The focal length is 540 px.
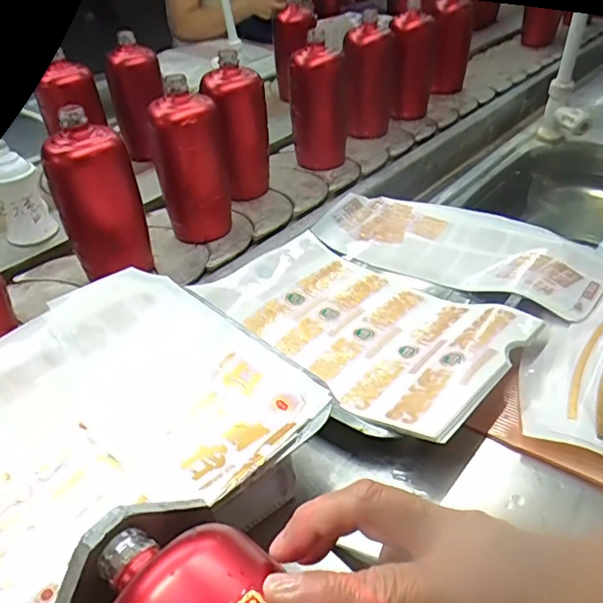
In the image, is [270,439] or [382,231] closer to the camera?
[270,439]

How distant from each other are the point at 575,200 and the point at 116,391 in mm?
784

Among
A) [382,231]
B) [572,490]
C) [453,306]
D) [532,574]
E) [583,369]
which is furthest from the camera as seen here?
[382,231]

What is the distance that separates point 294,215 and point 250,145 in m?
0.12

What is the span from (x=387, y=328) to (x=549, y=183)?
532mm

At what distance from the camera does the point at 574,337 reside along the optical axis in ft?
1.61

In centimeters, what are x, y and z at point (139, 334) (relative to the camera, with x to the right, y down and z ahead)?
(-14.8, 3.1, 49.2)

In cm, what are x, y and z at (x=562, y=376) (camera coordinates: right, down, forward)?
(22.1, 6.4, 45.7)

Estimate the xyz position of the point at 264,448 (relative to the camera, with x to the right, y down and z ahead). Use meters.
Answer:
(-0.024, 0.096, 0.354)

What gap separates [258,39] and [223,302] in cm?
156.1

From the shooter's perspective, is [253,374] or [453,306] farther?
[453,306]

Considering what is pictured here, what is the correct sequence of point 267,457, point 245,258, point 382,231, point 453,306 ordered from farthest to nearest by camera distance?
1. point 382,231
2. point 245,258
3. point 453,306
4. point 267,457

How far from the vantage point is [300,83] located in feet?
2.65

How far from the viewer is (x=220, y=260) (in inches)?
25.13

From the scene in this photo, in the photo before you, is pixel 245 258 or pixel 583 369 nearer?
pixel 583 369

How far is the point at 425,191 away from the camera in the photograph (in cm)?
92.6

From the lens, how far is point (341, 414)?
43.0cm

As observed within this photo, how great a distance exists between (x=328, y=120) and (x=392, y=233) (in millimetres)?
235

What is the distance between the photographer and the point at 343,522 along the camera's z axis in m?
0.22

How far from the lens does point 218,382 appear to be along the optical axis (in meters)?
0.43

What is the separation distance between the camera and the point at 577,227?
32.24 inches

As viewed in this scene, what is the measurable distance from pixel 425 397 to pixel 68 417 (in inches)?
11.08

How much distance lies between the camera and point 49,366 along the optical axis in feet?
1.53
